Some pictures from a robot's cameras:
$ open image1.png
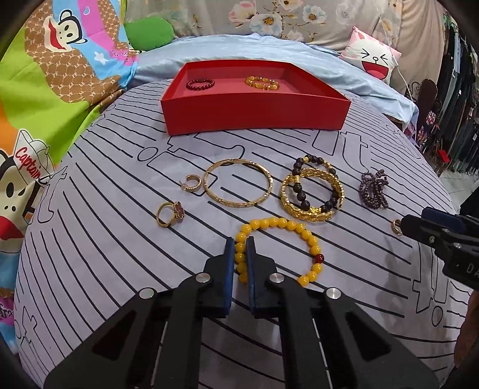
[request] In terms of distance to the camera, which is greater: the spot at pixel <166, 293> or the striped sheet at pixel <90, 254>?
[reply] the striped sheet at pixel <90, 254>
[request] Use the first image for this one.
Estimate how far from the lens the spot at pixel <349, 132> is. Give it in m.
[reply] 0.237 m
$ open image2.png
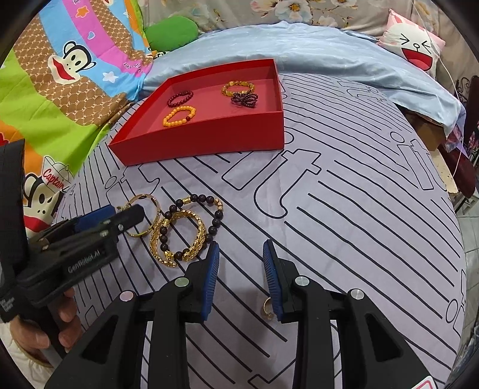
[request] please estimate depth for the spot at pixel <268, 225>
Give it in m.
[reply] 0.160 m
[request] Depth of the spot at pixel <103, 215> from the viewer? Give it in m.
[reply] 0.171 m
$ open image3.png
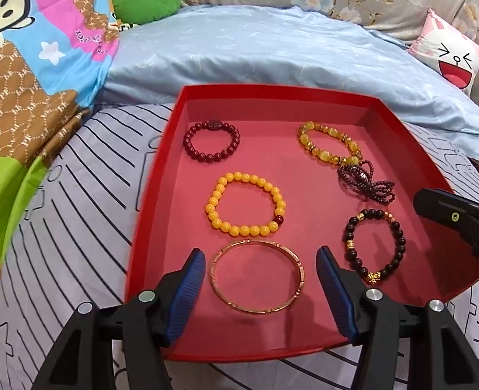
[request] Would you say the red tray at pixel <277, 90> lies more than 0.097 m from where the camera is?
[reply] yes
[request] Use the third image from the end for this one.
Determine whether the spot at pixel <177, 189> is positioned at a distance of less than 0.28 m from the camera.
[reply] yes
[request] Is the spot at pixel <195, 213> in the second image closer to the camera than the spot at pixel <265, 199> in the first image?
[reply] no
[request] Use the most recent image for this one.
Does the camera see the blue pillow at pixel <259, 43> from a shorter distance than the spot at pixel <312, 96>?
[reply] no
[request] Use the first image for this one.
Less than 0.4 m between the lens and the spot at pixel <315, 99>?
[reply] yes
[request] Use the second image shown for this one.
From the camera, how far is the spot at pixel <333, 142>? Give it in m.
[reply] 0.197 m
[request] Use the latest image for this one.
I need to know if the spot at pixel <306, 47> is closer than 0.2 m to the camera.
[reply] no
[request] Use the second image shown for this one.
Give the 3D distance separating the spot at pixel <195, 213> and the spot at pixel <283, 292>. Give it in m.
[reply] 0.126 m
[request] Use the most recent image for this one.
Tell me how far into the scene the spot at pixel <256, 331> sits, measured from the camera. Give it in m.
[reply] 0.122 m
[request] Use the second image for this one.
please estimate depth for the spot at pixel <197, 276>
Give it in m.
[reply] 0.087 m
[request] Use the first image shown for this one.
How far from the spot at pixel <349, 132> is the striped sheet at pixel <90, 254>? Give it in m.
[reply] 0.354 m
